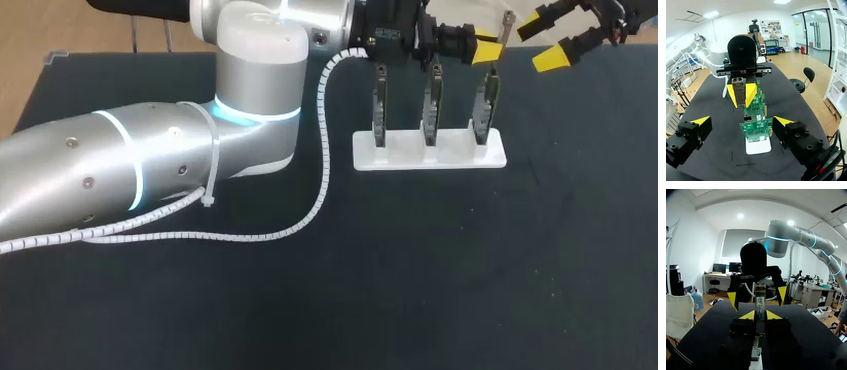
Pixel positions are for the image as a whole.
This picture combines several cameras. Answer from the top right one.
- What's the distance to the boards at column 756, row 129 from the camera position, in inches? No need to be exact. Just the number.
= 7
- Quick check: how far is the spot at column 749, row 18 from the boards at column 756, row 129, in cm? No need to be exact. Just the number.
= 446
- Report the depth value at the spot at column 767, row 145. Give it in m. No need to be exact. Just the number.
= 0.22
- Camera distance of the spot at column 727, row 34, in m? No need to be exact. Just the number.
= 3.24
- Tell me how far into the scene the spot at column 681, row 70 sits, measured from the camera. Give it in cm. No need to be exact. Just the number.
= 285
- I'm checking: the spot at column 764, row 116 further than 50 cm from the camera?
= No
